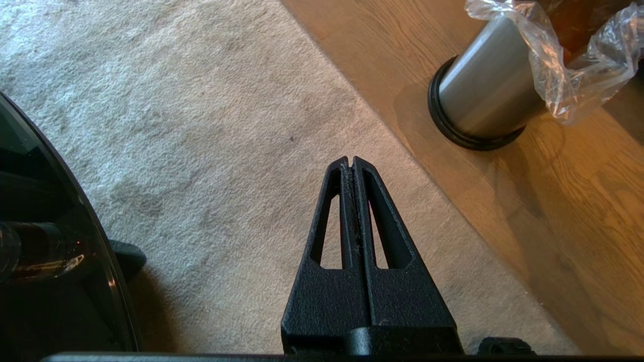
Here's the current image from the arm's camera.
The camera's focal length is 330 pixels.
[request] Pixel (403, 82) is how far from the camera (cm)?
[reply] It's roughly 76.9 cm from the lens.
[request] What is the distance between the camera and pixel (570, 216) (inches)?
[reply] Its depth is about 28.1 in.
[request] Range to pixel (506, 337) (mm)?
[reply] 642 mm.
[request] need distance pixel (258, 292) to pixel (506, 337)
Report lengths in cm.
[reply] The distance is about 49.9 cm.
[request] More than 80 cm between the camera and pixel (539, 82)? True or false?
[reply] False.
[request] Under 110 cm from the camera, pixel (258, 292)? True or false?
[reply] True.
